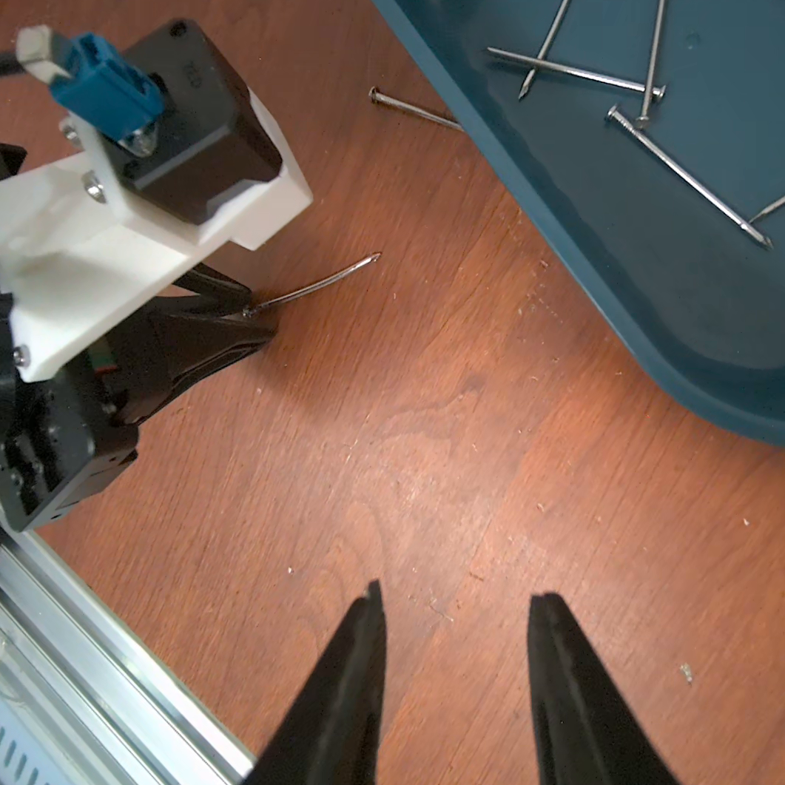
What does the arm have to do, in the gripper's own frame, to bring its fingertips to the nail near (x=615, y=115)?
Right by 0.056 m, up by 0.076 m, forward by 0.141 m
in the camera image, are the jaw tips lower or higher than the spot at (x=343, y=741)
Higher
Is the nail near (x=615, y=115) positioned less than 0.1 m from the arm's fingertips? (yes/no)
No
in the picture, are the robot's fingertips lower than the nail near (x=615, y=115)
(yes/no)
Yes
